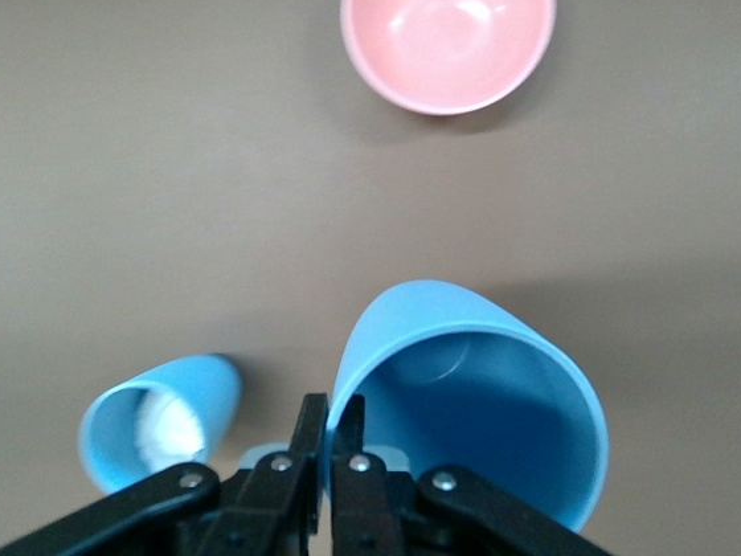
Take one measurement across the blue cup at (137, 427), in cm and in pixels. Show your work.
Real size ≈ 11.5 cm
Endpoints: (80, 447), (240, 393)
Apparent size = sqrt((240 - 80)^2 + (447 - 393)^2) = 169 px
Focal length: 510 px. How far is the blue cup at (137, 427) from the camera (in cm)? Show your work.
Depth = focal length * real size / apparent size = 510 * 11.5 / 169 = 34.7 cm
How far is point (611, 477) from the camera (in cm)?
40.1
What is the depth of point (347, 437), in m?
0.134
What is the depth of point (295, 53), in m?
0.395
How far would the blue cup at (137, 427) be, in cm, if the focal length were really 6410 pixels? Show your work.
Depth = focal length * real size / apparent size = 6410 * 11.5 / 169 = 436.2 cm
